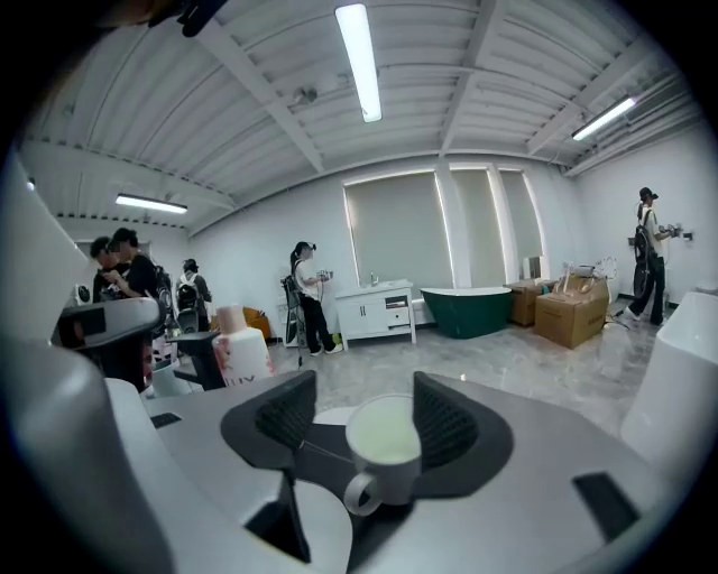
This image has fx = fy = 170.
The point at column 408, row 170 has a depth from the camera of 2.773 metres.
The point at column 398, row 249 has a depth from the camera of 3.026 metres.
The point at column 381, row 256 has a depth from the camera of 3.077 metres.
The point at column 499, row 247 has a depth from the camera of 2.724 metres.
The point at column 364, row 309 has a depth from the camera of 2.494 metres.
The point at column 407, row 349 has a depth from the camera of 2.339 metres.
